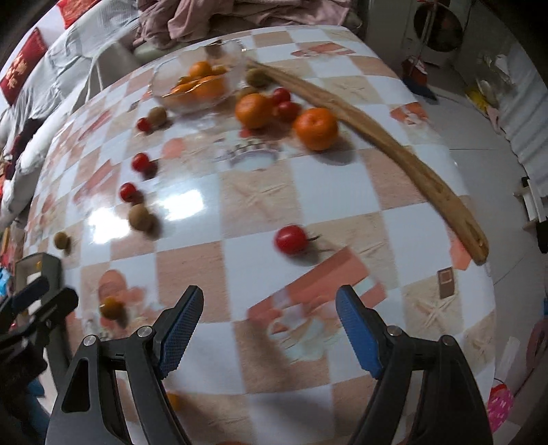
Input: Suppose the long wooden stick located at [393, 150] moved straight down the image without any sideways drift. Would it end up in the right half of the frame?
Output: yes
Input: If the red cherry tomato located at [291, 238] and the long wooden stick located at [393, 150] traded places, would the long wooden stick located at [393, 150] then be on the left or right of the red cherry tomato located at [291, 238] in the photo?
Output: left
